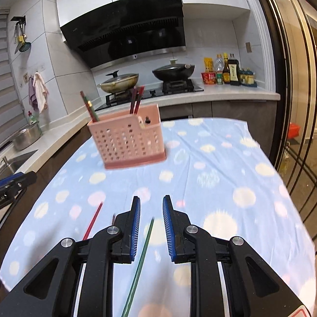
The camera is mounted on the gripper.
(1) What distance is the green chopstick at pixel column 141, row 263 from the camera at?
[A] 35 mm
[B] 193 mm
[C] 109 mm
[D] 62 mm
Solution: B
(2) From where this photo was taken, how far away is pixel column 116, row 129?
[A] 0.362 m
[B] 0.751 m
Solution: A
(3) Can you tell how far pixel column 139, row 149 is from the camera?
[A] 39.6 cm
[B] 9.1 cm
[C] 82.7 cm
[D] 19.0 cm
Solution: A
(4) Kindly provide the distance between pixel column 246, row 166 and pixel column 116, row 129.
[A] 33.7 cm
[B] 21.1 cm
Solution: A
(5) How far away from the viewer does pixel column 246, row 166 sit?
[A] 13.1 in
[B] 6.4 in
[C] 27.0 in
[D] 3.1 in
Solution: A
